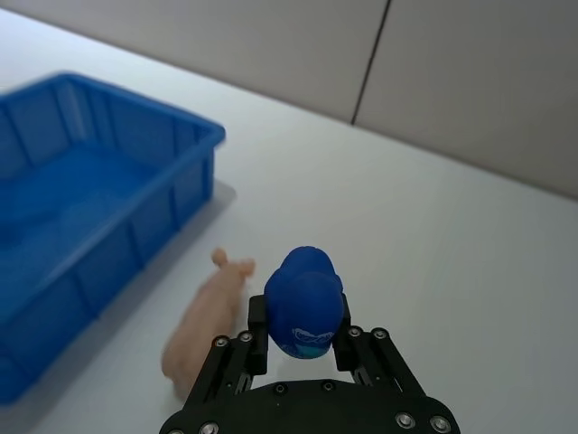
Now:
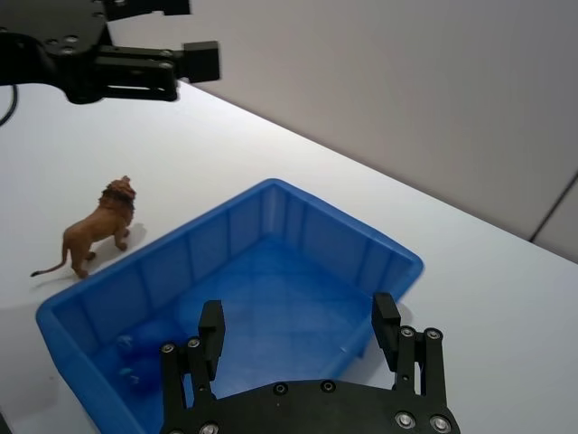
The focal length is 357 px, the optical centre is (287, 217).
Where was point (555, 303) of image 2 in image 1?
[365, 166]
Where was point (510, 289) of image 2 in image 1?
[328, 161]
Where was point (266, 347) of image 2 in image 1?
[76, 240]
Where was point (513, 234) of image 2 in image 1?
[337, 120]
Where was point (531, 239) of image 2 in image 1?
[352, 120]
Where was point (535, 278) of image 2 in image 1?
[350, 150]
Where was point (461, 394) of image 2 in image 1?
[275, 245]
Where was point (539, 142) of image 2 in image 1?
[338, 23]
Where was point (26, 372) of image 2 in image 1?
out of view
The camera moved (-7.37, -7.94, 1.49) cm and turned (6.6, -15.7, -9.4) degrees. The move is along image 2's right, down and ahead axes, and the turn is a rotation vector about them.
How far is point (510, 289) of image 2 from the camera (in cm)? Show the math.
Same point in image 1: (328, 161)
Lens distortion: small
Corrected for the turn = (328, 161) rotated by (-6.6, 15.7, 9.4) degrees = (438, 216)
Parallax in y = 216 - 289 = -73 px
Pixels from centre = 216 - 217 = -1 px
Depth = (focal length * move down - pixels from centre * move ahead) / parallax = (357 * (-7.94) - (-1) * 1.49) / (-73) = (-2834.58 - (-1.49)) / (-73) = -2833.09 / (-73) = 38.8 cm
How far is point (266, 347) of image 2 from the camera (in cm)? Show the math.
Same point in image 1: (76, 240)
Lens distortion: small
Corrected for the turn = (76, 240) rotated by (-6.6, 15.7, 9.4) degrees = (187, 253)
Parallax in y = 253 - 347 = -94 px
Pixels from centre = 253 - 217 = 36 px
Depth = (focal length * move down - pixels from centre * move ahead) / parallax = (357 * (-7.94) - 36 * 1.49) / (-94) = (-2834.58 - 53.64) / (-94) = -2888.22 / (-94) = 30.7 cm
